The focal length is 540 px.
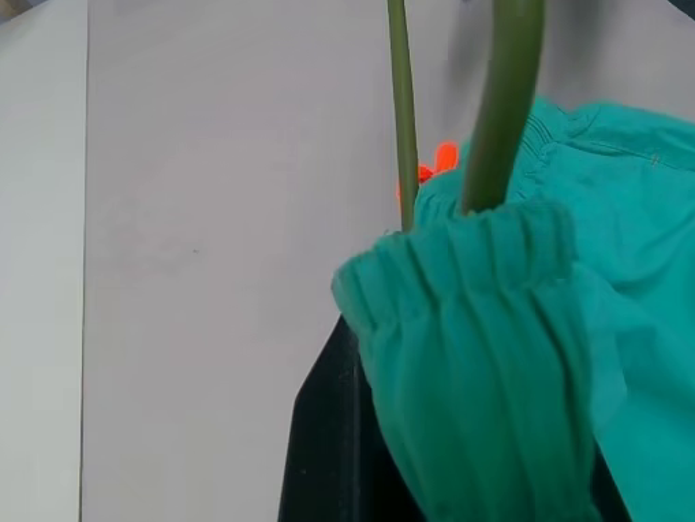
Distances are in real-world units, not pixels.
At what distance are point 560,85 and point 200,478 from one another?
0.886ft

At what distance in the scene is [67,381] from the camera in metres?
0.304

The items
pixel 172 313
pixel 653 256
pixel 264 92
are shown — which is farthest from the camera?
pixel 264 92

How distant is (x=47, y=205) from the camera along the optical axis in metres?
0.393

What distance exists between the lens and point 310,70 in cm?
36.8

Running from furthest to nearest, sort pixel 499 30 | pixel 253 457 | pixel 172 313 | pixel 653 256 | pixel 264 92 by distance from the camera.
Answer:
pixel 264 92 > pixel 172 313 > pixel 253 457 > pixel 653 256 > pixel 499 30

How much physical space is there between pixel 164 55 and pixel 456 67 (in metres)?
0.254

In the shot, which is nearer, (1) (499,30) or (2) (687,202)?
(1) (499,30)

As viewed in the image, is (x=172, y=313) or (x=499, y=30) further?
(x=172, y=313)

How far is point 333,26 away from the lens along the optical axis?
38.4cm

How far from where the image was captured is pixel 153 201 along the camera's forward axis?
1.172 feet

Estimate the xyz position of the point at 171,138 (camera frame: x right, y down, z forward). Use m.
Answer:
(-0.125, -0.087, 0.385)

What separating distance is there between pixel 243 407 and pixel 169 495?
51mm

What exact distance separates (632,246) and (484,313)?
0.174 m

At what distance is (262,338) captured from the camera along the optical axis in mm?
276

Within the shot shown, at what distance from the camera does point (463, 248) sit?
0.061 m

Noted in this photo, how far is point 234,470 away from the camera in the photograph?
245 mm

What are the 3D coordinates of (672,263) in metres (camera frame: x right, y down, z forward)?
(0.121, 0.001, 0.199)

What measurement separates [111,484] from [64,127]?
30.2cm

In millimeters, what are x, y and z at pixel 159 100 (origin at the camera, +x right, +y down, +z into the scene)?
(-144, -123, 414)

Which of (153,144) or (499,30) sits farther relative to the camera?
(153,144)

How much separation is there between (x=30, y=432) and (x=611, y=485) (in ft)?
1.026

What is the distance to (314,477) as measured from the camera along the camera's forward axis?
0.204 ft
